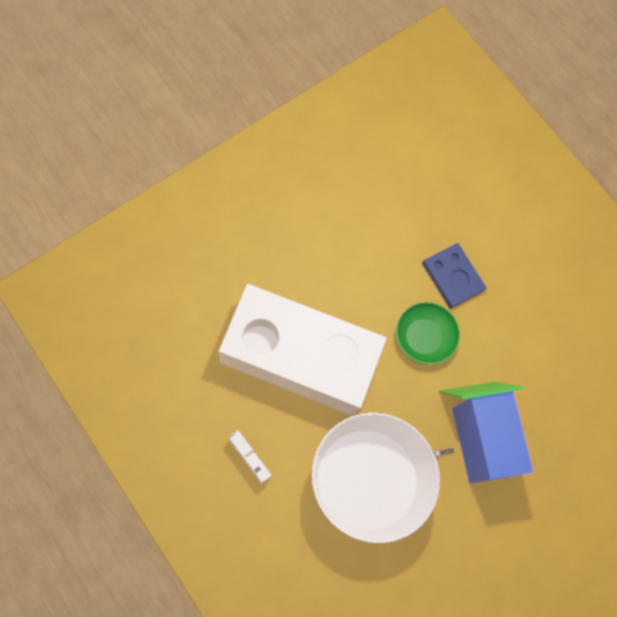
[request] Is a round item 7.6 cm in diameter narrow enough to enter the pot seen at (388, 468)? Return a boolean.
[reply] True
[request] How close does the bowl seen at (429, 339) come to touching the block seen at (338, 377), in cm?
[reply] 2.6 cm.
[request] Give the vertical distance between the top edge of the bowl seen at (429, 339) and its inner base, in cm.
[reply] 2.2 cm.
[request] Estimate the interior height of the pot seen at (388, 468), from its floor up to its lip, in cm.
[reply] 7.0 cm.
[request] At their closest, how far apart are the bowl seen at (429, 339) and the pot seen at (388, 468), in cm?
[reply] 9.6 cm.
